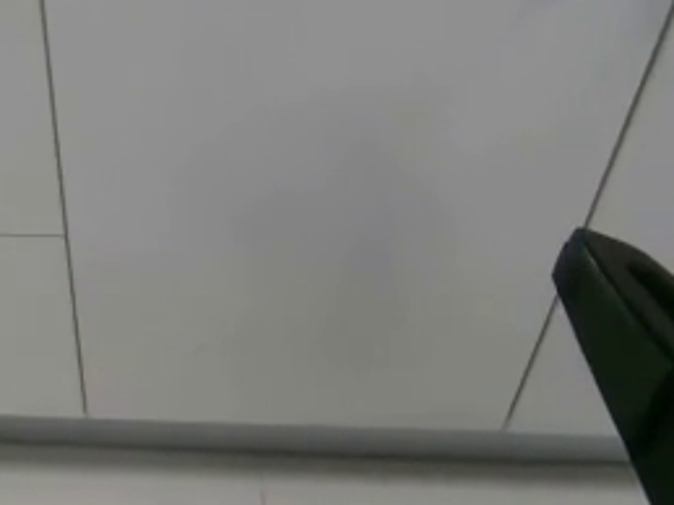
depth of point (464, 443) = 91.5 centimetres
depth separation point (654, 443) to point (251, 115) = 47.8 centimetres
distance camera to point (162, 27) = 55.0 centimetres
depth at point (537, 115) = 62.3 centimetres
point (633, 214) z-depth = 68.4 centimetres
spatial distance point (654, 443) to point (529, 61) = 50.7 centimetres
